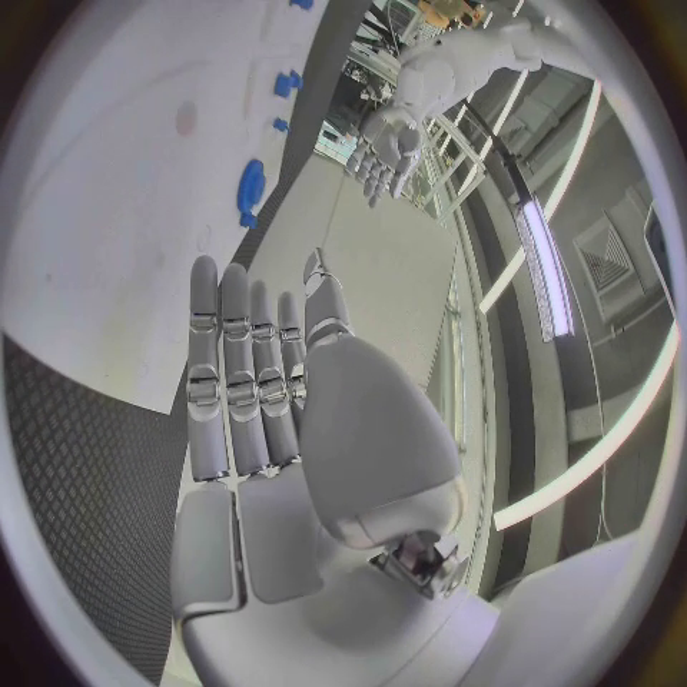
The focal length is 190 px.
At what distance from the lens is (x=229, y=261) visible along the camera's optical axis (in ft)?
0.861

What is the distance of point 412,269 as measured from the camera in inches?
45.15

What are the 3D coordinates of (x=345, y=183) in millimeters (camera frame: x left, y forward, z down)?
(-56, 1048, -792)

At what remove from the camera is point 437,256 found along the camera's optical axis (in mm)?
1182

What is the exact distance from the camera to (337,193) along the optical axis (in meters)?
1.029

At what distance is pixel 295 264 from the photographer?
108.3 centimetres

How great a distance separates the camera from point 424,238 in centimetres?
113.2

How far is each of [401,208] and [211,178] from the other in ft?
4.000

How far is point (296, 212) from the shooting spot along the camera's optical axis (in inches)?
40.57

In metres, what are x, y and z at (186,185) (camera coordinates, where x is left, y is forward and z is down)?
(0.117, 0.104, -0.099)

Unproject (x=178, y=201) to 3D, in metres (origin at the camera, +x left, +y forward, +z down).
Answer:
(0.121, 0.103, -0.087)

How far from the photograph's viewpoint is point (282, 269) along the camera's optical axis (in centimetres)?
106.8

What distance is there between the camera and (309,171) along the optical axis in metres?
0.989
